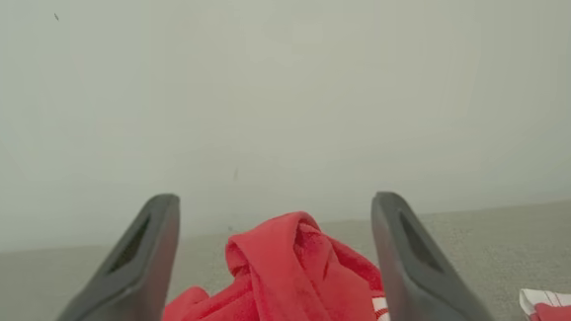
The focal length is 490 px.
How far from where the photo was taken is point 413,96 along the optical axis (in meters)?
0.586

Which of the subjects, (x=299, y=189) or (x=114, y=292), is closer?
(x=114, y=292)

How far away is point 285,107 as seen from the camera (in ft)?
2.010

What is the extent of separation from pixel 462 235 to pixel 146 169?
431 mm

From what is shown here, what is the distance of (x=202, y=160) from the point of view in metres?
0.658

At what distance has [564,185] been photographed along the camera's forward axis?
602 millimetres

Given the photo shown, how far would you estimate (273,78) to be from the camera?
1.969ft

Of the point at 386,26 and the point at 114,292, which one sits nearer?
the point at 114,292

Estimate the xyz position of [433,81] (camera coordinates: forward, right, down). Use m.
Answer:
(0.575, 0.176, -0.095)

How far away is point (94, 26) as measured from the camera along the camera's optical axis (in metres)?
0.603

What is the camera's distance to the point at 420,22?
55.2 cm

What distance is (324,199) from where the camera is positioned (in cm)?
65.7

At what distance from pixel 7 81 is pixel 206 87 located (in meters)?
0.278

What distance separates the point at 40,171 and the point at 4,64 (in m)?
0.156

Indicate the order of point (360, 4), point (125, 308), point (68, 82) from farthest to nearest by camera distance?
point (68, 82) > point (360, 4) > point (125, 308)

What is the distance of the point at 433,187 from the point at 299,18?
274 mm

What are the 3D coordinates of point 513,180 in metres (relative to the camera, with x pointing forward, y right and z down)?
(0.610, 0.288, 0.025)

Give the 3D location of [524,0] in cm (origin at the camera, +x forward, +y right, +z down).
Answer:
(52.8, 26.4, -17.8)

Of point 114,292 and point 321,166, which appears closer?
point 114,292

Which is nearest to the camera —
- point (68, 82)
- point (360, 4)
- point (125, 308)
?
point (125, 308)

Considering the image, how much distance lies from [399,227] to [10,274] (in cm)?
51.0

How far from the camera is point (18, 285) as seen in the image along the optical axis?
0.469 meters

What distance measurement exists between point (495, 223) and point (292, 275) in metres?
0.297
